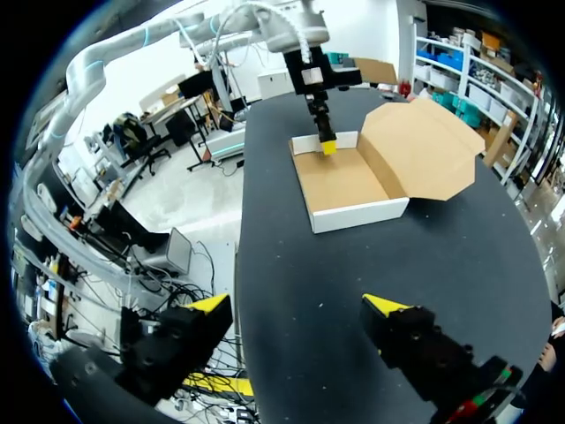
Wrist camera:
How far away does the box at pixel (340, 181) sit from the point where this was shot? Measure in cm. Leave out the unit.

30.9

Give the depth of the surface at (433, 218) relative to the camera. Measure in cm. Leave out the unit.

24.5

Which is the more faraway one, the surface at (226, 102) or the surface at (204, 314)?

surface at (226, 102)

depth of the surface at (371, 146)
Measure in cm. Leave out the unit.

30.2

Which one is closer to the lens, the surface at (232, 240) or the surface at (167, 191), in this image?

surface at (232, 240)

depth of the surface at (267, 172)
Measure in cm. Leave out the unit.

35.0

